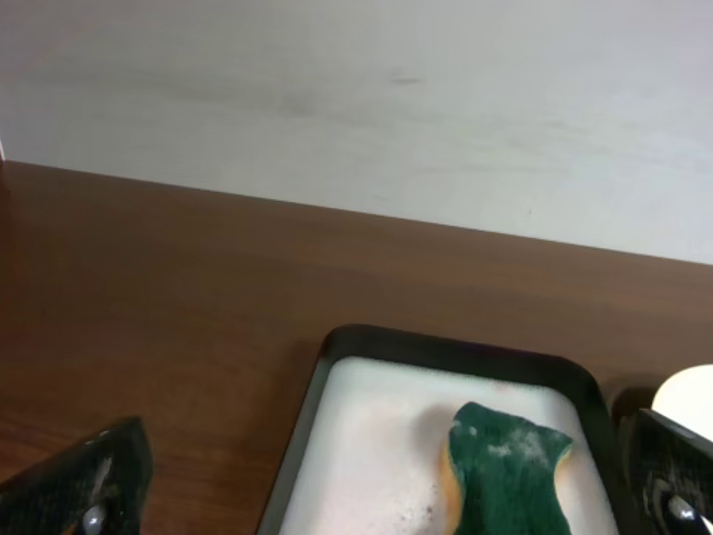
**Question:** Distance of the spot at pixel (46, 483) from the lens? Answer in a sentence.
**Answer:** The depth is 7.2cm.

**Question:** Distance of the spot at pixel (36, 82) from camera < 40cm? True or false?
**Answer:** false

**Question:** For this image, determine the depth of the spot at pixel (300, 431). Answer in a sentence.
**Answer:** Its depth is about 28.6cm.

